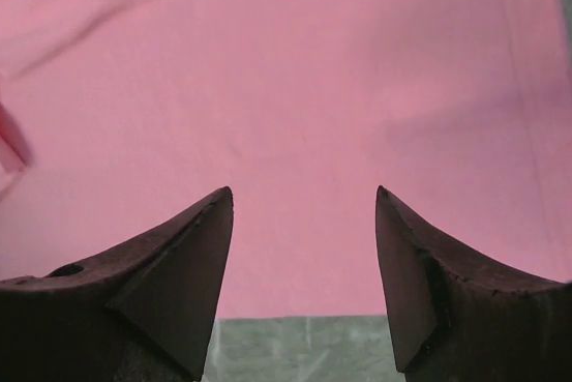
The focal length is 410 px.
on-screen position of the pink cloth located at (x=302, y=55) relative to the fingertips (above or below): above
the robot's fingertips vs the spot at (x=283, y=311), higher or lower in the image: higher
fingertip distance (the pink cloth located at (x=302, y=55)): 11.5 centimetres
